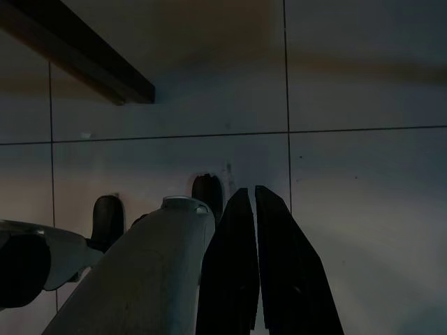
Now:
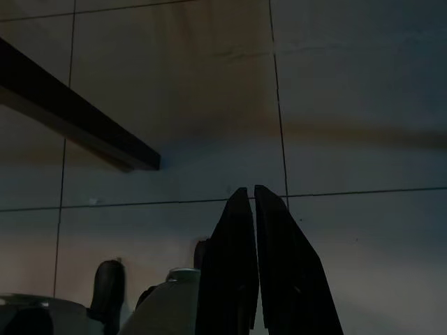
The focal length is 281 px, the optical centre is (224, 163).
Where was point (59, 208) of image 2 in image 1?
[50, 142]
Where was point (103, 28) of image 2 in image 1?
out of view
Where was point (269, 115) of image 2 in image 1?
[274, 44]
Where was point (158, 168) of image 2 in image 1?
[153, 101]
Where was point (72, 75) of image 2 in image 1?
out of view
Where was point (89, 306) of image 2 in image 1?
[88, 237]
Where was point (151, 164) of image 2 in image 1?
[147, 96]
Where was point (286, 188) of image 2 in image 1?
[288, 123]
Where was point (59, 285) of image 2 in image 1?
[57, 219]
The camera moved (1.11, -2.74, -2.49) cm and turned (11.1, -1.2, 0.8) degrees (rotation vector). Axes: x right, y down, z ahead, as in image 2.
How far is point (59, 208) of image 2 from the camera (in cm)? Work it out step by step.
In image 1: (50, 142)
Lens distortion: small
Corrected for the turn = (50, 142) rotated by (-11.1, 1.2, -0.8) degrees = (57, 199)
Disparity in y = 199 − 208 = -9 px, too small to triangulate
Depth ≈ 72.0 cm
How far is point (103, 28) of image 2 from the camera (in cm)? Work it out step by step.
In image 1: out of view, so can't triangulate
Depth ≈ 84.3 cm
